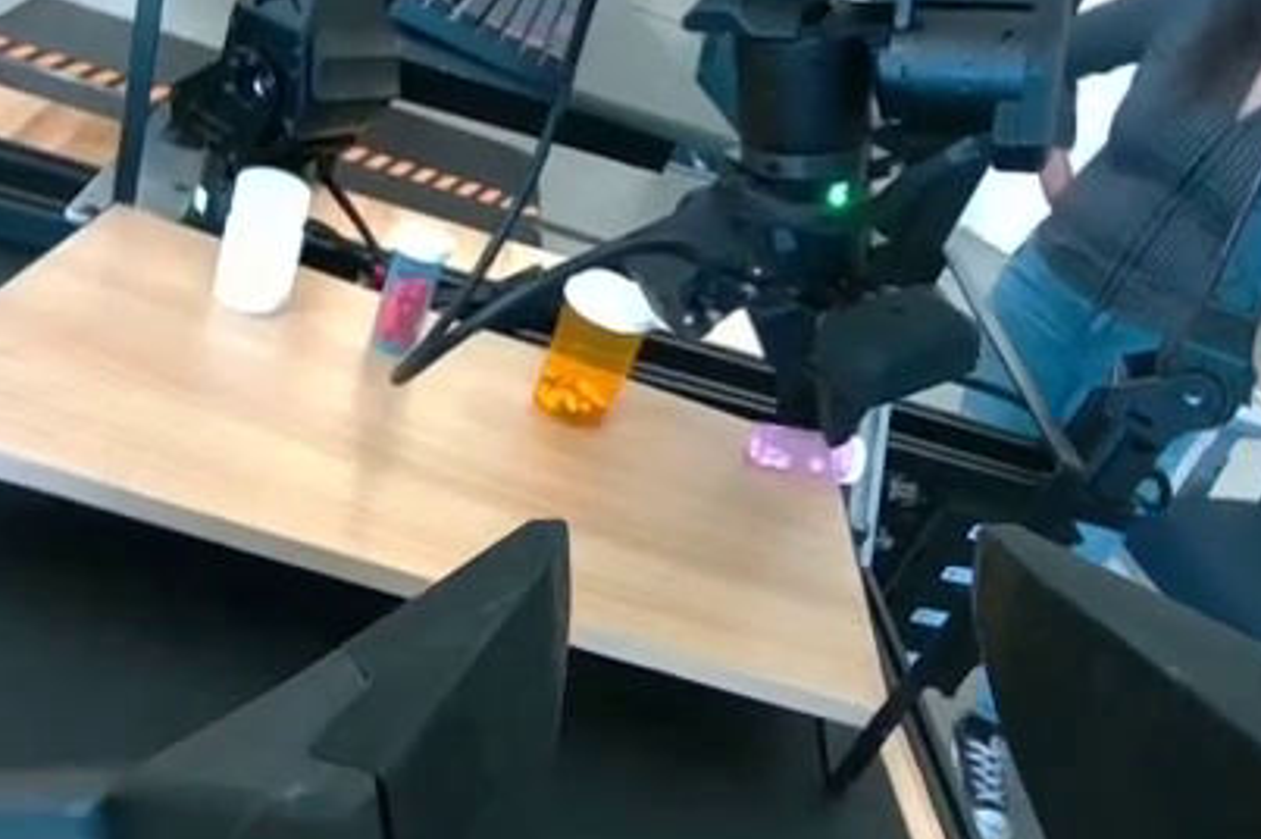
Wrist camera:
Q1. In the horizontal range covered by the white bottle at (270, 192) and the white cap at (602, 295), is the white bottle at (270, 192) at the right or left end?
A1. left

Q2. An instruction says 'move ___ from the white bottle at (270, 192) to reach the white cap at (602, 295)' in the camera's view. Which word would make it wrong, left or right?
A2. left

